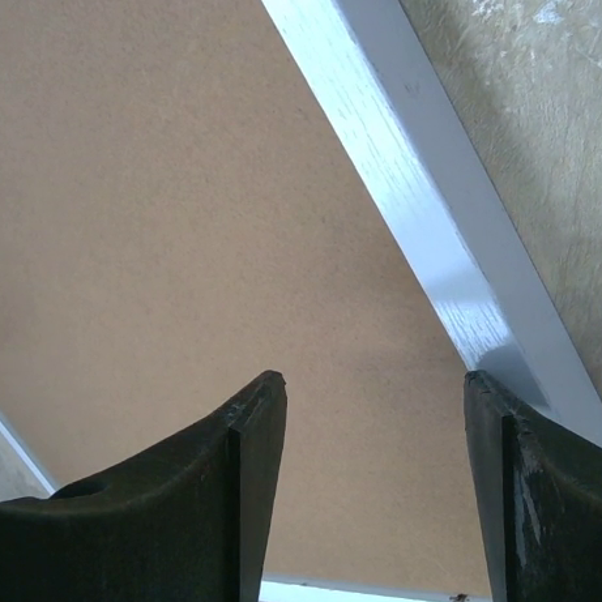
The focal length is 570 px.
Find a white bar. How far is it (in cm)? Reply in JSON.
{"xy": [349, 38], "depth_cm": 12.6}
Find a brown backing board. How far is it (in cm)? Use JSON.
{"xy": [115, 214], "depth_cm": 22.1}
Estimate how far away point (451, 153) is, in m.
0.14
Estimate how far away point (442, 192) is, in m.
0.13
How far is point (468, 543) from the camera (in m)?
0.21
